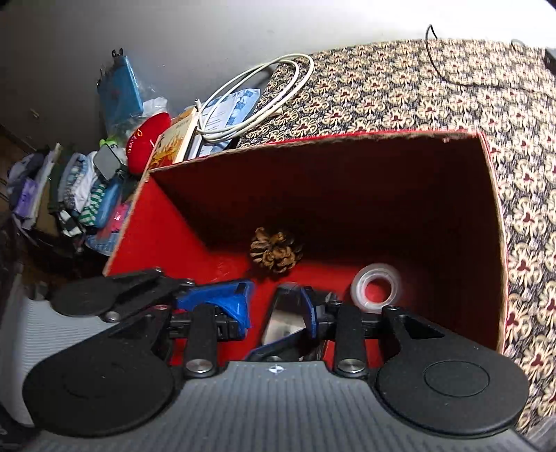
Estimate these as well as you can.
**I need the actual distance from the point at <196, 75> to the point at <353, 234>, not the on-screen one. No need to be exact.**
approx 59 centimeters

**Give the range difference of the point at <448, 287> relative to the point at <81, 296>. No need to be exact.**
It's 6 centimeters deeper.

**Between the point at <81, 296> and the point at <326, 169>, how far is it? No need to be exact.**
About 17 centimeters apart.

